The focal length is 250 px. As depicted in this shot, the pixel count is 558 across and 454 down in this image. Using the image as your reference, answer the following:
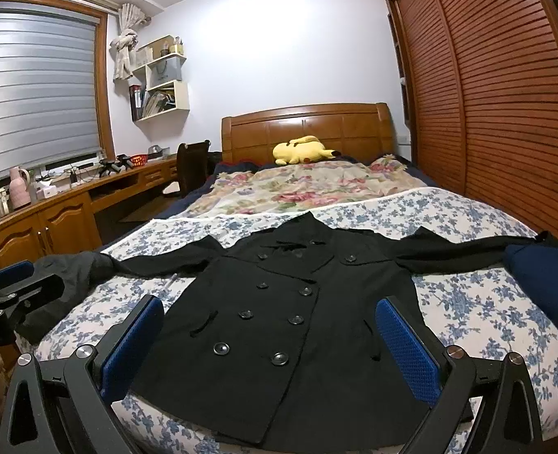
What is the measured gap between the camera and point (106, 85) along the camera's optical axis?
5.233 feet

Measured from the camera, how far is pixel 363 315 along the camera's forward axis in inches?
15.18

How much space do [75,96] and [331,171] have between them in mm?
2122

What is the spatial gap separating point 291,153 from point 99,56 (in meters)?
1.962

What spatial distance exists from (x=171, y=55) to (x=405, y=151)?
2.278 metres

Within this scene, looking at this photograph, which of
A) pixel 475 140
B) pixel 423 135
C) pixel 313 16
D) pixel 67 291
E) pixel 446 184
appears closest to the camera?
pixel 67 291

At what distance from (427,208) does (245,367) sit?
722 mm

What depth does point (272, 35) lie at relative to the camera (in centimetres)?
181.2

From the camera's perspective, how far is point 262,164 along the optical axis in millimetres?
1995

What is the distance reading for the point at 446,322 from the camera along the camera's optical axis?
0.337 metres

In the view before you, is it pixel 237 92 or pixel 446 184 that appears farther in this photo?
pixel 237 92

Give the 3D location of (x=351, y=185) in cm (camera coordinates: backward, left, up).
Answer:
(-129.2, -38.4, 21.8)

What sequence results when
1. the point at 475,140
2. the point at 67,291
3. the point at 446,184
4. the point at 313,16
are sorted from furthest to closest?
the point at 313,16
the point at 446,184
the point at 475,140
the point at 67,291

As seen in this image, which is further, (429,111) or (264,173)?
(264,173)

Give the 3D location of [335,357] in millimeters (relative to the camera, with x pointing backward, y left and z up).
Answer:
(-310, -78, -178)

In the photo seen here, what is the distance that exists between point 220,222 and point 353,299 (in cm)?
66.2

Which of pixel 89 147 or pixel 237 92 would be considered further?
pixel 237 92

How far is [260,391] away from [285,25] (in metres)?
2.510

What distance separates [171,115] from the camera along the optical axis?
219.9cm

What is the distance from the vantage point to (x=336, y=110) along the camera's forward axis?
191.9 centimetres

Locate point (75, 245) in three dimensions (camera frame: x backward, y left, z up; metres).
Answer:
(-1.083, 1.130, -0.106)

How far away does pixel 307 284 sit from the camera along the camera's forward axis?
1.676ft

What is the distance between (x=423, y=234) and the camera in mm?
534
